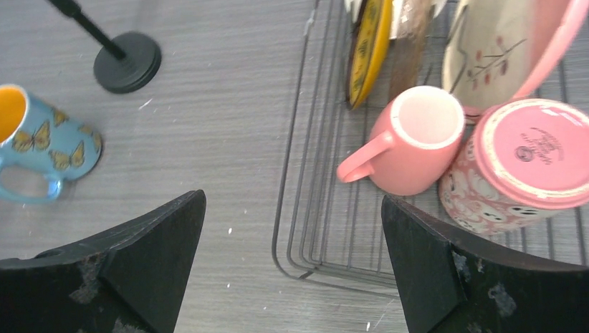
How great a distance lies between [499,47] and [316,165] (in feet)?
0.723

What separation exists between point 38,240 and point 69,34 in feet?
1.174

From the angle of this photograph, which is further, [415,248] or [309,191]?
[309,191]

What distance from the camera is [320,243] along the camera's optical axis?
1.155ft

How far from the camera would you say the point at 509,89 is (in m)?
0.255

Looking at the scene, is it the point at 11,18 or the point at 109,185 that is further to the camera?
the point at 11,18

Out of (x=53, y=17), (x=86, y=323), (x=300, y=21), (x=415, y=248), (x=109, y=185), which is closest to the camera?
(x=86, y=323)

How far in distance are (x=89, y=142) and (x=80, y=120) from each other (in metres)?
0.081

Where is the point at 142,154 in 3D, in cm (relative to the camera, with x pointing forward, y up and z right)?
(43.4, 1.7, -21.2)

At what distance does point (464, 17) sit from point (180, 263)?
0.407 meters

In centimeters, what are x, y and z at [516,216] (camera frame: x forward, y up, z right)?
(23.1, -3.8, 16.9)

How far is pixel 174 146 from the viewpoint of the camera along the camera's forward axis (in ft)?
1.408

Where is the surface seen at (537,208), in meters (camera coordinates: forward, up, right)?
(0.203, -0.028, 0.163)

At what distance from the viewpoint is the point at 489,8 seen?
12.13 inches

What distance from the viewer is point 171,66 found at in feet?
1.567

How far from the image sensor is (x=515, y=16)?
26.4 centimetres

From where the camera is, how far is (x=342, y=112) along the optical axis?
40.2 cm

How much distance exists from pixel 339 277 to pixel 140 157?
0.310 metres

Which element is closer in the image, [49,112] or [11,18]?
[49,112]

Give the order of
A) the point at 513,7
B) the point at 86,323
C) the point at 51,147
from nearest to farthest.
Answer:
the point at 86,323 → the point at 513,7 → the point at 51,147

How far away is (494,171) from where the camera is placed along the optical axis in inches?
8.35

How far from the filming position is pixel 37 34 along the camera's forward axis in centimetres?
55.6

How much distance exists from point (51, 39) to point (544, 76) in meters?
0.711
